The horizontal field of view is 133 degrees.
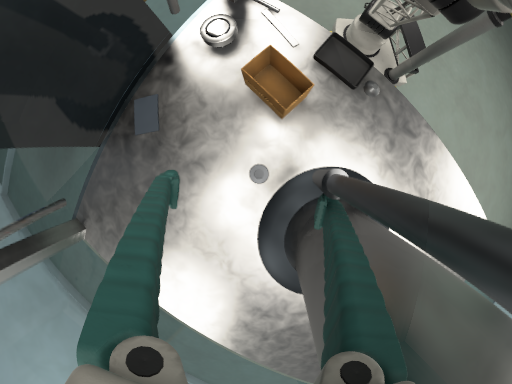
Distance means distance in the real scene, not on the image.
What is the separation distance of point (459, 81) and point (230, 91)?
93.48 inches

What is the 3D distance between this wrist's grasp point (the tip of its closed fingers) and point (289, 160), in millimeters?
344

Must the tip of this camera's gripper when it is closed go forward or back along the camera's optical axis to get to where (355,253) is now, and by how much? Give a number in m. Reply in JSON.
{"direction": "back", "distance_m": 0.176}

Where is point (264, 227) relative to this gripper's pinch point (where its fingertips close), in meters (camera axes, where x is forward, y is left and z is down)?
(0.338, -0.035, 0.097)

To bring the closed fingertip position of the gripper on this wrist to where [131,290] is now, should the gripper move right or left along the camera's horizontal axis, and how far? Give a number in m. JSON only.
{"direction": "left", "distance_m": 0.034}

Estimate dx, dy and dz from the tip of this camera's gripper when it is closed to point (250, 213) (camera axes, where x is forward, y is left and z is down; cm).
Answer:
(34.2, 0.6, 5.6)

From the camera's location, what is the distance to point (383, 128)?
585 mm

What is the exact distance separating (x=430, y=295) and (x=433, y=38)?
2508 millimetres

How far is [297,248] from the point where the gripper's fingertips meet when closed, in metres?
0.273

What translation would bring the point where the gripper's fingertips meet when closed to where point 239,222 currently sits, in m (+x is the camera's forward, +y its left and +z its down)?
(0.348, 0.039, 0.083)

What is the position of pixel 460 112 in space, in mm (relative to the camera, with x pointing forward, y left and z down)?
(1383, -1984, -771)

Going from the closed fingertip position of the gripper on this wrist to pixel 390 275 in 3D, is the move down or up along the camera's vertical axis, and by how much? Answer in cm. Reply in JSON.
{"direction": "down", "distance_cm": 9.1}

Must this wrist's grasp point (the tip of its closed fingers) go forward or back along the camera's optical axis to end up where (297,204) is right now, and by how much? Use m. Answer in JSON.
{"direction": "forward", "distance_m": 0.312}

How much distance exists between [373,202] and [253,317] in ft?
2.414

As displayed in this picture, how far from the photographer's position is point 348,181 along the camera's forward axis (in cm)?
18.5

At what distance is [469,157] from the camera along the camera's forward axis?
4.739ft

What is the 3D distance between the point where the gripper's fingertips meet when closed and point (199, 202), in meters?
0.380

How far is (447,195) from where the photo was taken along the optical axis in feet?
1.981

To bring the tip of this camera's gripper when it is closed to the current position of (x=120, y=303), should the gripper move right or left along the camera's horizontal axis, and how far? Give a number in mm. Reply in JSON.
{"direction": "left", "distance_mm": 34}

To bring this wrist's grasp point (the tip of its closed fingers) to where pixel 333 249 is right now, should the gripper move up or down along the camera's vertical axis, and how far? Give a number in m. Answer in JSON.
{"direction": "down", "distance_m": 0.032}
